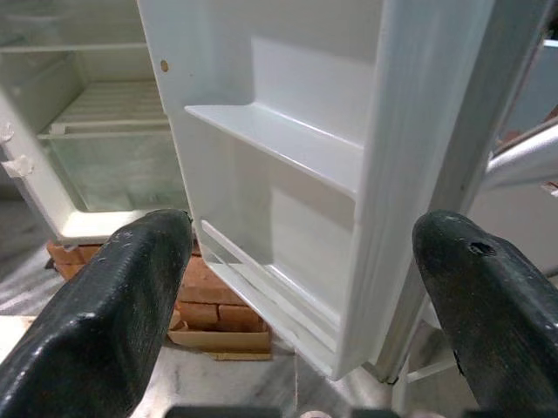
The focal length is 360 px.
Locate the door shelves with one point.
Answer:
[280, 138]

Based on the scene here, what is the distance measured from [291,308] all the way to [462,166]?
0.36m

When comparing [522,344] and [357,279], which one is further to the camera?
[357,279]

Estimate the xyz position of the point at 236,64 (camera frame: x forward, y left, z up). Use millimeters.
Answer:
(438, 53, 178)

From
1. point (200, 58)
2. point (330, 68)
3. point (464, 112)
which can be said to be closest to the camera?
point (464, 112)

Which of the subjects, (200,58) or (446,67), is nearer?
(446,67)

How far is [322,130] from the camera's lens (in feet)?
1.29

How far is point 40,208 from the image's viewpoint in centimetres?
76.5

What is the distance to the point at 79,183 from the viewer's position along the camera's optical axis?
83.3cm

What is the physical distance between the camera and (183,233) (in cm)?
9.8

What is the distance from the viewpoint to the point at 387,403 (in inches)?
30.44

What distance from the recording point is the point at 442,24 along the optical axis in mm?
223

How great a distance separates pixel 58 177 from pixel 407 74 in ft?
2.67

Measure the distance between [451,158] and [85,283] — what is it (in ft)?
0.97

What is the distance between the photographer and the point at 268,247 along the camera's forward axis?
58.8 centimetres

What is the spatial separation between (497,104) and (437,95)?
0.05 m

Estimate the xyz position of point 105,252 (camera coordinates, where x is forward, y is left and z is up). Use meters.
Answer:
(0.071, 0.035, -0.009)

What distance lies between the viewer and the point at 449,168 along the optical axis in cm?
30.2
